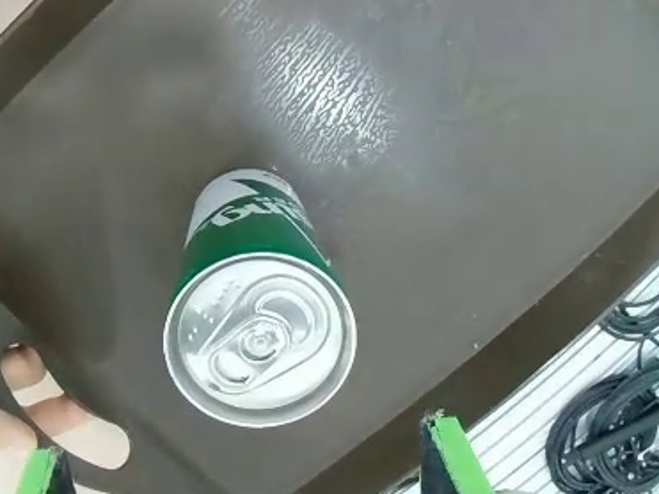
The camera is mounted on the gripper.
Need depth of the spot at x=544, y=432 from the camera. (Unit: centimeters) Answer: The estimated depth of the spot at x=544, y=432 from the camera is 79 centimeters.
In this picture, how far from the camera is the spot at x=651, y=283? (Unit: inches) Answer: Measured from the camera, the spot at x=651, y=283 is 29 inches away.
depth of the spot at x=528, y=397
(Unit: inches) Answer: From the viewpoint of this photo, the spot at x=528, y=397 is 30 inches away.
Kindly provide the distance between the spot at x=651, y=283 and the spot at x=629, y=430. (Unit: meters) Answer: Measured point to point, the spot at x=651, y=283 and the spot at x=629, y=430 are 0.19 meters apart.
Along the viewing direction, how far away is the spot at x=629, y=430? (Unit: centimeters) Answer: The spot at x=629, y=430 has a depth from the camera of 76 centimeters.
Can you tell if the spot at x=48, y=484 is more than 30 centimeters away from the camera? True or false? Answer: false
